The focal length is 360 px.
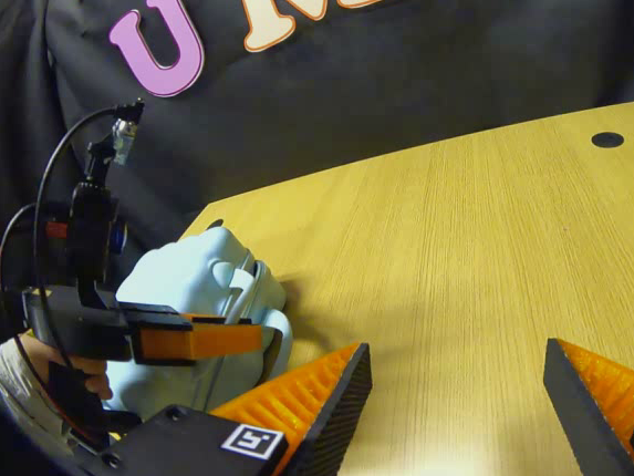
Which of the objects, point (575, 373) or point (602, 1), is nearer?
point (575, 373)

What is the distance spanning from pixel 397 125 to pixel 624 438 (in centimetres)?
75.1

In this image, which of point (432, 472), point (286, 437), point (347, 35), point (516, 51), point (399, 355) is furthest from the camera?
point (347, 35)

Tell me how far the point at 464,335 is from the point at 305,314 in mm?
213

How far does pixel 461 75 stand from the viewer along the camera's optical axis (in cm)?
59.5

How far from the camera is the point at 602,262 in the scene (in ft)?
0.91

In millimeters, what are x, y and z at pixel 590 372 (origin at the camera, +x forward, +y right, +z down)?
(91, 90, 60)

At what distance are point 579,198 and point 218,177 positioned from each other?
0.86 meters

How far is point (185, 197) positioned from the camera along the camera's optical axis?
1049 millimetres

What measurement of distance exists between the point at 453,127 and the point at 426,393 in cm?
61.5

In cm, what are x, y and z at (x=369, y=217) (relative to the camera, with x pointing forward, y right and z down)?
(57.3, 8.4, -3.7)

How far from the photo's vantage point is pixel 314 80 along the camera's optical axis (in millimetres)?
694

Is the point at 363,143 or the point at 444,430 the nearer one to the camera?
the point at 444,430

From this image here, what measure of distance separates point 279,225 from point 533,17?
0.68 m

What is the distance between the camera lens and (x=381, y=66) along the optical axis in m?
0.63

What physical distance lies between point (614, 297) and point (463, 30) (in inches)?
23.49

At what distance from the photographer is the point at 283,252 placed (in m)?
0.61

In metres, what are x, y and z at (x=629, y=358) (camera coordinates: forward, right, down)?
(0.196, 0.241, 0.128)

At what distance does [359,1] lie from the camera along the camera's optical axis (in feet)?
1.80

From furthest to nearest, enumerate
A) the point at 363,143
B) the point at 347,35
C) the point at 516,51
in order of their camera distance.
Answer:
the point at 363,143
the point at 347,35
the point at 516,51

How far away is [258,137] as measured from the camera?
832 millimetres

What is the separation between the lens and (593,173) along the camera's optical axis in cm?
37.3

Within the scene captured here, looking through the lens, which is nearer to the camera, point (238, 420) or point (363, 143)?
point (238, 420)
